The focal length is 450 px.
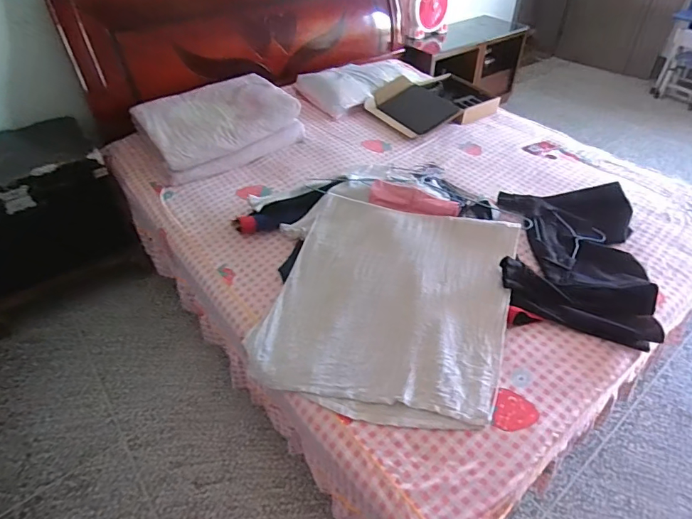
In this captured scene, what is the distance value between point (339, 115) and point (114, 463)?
5.625 feet

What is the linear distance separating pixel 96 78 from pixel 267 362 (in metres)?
1.39

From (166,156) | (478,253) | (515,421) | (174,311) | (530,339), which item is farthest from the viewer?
(174,311)

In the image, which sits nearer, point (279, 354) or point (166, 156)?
point (279, 354)

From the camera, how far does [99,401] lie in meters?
1.73

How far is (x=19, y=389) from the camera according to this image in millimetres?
1846

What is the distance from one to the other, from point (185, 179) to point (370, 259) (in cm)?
87.4

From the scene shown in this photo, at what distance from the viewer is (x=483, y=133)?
2.14 m

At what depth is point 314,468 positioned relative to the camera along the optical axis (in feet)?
4.20

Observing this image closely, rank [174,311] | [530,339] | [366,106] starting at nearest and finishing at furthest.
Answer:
1. [530,339]
2. [174,311]
3. [366,106]

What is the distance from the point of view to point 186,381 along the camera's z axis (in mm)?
1769

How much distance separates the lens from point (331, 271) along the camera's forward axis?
1373 millimetres

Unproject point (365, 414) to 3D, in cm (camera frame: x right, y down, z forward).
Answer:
(4.7, 37.2, 109.0)

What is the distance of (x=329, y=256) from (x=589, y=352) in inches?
30.49

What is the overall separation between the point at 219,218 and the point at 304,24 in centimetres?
143.9

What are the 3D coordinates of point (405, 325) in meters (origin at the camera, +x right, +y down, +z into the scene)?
(0.160, 0.178, 1.212)

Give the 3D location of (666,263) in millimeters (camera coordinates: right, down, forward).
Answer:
(1038, 11, 1422)

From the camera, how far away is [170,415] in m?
1.69

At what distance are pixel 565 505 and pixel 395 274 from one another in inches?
34.78

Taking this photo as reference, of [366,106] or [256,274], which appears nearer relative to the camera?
[256,274]

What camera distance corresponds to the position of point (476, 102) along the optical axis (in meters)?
2.23

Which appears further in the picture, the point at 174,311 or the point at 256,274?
the point at 174,311

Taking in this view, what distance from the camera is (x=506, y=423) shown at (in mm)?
1043
